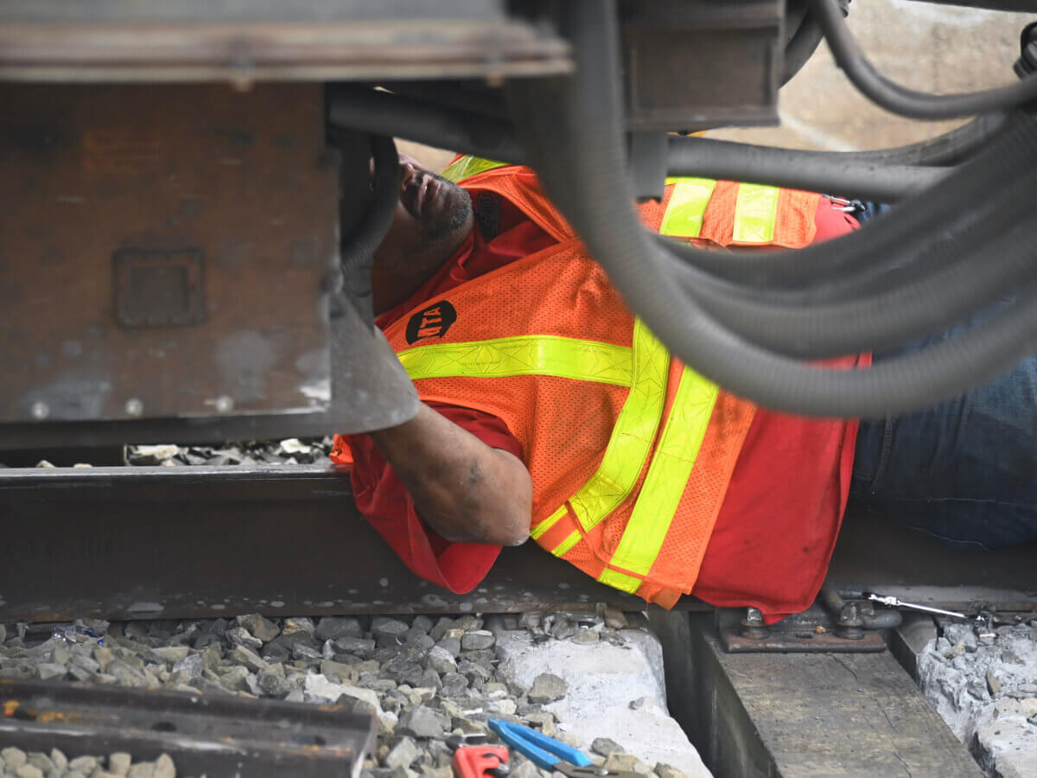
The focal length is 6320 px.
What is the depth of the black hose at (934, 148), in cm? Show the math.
Edge pixels: (849, 159), (1006, 117)
Actual span ≈ 16.8 cm
Apparent span = sqrt((1006 - 849)^2 + (159 - 117)^2) = 163 px
Distance = focal length * actual span / apparent span = 6320 * 16.8 / 163 = 651.4 cm
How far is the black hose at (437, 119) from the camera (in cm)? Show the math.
Edge pixels: (327, 99), (520, 144)
Actual span ≈ 20.2 cm
Apparent span = sqrt((520 - 327)^2 + (144 - 99)^2) = 198 px
Distance = focal length * actual span / apparent span = 6320 * 20.2 / 198 = 644.8 cm
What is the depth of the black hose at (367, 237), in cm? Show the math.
Edge pixels: (374, 134), (367, 322)
Actual span ≈ 19.3 cm
Apparent span = sqrt((374 - 367)^2 + (322 - 134)^2) = 188 px
Distance = focal length * actual span / apparent span = 6320 * 19.3 / 188 = 648.8 cm
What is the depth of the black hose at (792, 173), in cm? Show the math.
Edge pixels: (666, 150), (932, 185)
Actual span ≈ 27.3 cm
Apparent span = sqrt((932 - 666)^2 + (185 - 150)^2) = 268 px
Distance = focal length * actual span / apparent span = 6320 * 27.3 / 268 = 643.8 cm
